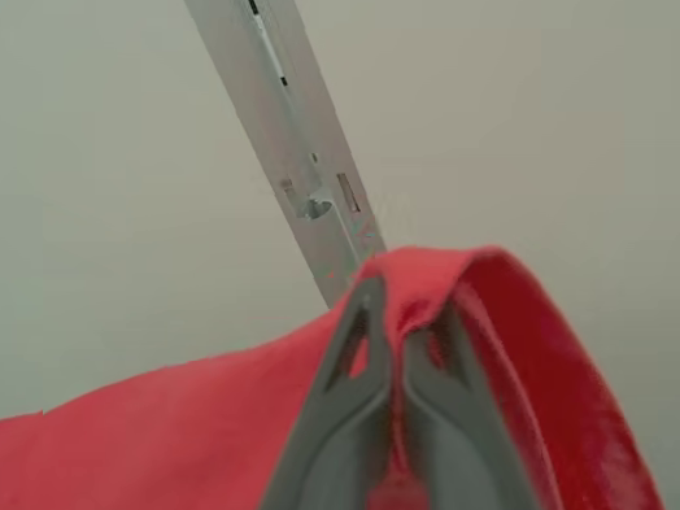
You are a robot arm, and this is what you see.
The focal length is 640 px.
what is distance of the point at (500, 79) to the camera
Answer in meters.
Somewhere near 0.42 m.
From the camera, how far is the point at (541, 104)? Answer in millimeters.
That's 417 mm.
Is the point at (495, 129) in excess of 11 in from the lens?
yes
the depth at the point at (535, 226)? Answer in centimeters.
Roughly 47 cm from the viewpoint.
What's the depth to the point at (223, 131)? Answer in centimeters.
Around 52 cm.
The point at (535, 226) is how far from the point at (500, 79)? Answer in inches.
Estimated: 5 in.
